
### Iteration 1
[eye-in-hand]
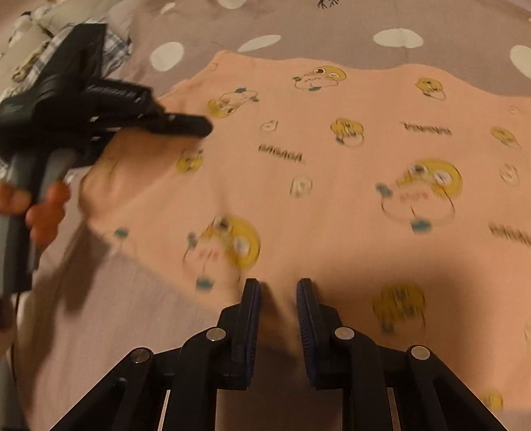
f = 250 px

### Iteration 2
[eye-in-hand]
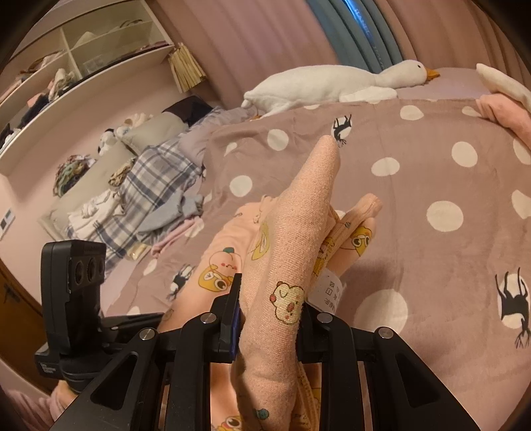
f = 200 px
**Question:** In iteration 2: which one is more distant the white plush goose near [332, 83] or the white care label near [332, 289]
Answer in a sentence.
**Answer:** Comparing how far the white plush goose near [332, 83] and the white care label near [332, 289] are from the camera, the farther is the white plush goose.

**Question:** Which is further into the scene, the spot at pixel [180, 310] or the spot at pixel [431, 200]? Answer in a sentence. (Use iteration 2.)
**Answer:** Of the spot at pixel [180, 310] and the spot at pixel [431, 200], the one sitting further away is the spot at pixel [431, 200].

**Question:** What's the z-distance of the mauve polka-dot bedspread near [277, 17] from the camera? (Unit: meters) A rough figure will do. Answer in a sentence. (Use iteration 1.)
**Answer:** The distance between the camera and the mauve polka-dot bedspread near [277, 17] comes out to 0.33 m.

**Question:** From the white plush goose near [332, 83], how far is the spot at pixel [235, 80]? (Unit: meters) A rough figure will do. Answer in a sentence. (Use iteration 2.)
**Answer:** The real-world distance between the white plush goose near [332, 83] and the spot at pixel [235, 80] is approximately 1.06 m.

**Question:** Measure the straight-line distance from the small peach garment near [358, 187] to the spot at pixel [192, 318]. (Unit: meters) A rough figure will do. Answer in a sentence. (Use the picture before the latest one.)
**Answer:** The spot at pixel [192, 318] lies at a distance from the small peach garment near [358, 187] of about 0.11 m.

